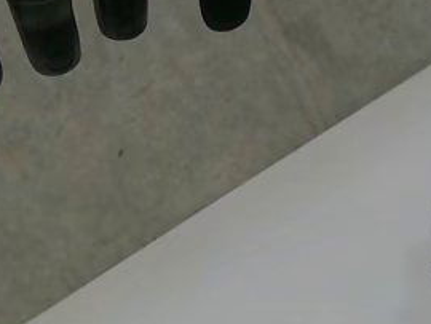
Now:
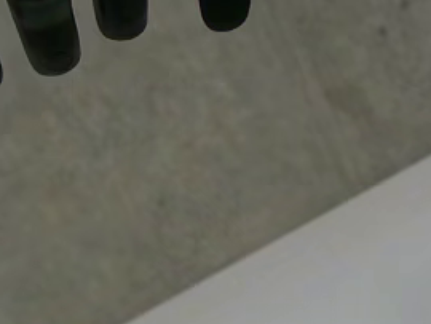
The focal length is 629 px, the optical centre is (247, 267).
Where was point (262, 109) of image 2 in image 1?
[218, 50]
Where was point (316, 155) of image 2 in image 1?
[277, 95]
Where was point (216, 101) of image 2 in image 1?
[169, 44]
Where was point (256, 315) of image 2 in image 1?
[222, 257]
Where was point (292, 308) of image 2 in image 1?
[258, 247]
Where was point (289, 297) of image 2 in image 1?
[255, 237]
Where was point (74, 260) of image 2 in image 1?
[36, 218]
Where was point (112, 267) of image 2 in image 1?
[76, 222]
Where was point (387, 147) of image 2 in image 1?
[348, 83]
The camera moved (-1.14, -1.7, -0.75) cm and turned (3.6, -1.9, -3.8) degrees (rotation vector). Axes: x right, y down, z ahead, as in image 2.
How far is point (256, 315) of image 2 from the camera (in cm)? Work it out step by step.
Match in image 1: (222, 257)
Lens distortion: small
Without the rotation = (222, 257) rotated by (-3.6, 1.9, 3.8) degrees = (242, 296)
Disparity in y = 296 - 315 = -19 px
Pixels from centre = 296 - 267 = 29 px
Depth = (focal length * move down - pixels from centre * move ahead) / disparity = (629 * (-1.7) - 29 * (-0.75)) / (-19) = (-1069.3 - (-21.75)) / (-19) = -1047.55 / (-19) = 55.1 cm
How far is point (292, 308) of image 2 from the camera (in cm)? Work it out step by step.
Match in image 1: (258, 247)
Lens distortion: small
Without the rotation = (258, 247) rotated by (-3.6, 1.9, 3.8) degrees = (279, 288)
Disparity in y = 288 - 308 = -20 px
Pixels from centre = 288 - 267 = 21 px
Depth = (focal length * move down - pixels from centre * move ahead) / disparity = (629 * (-1.7) - 21 * (-0.75)) / (-20) = (-1069.3 - (-15.75)) / (-20) = -1053.55 / (-20) = 52.7 cm
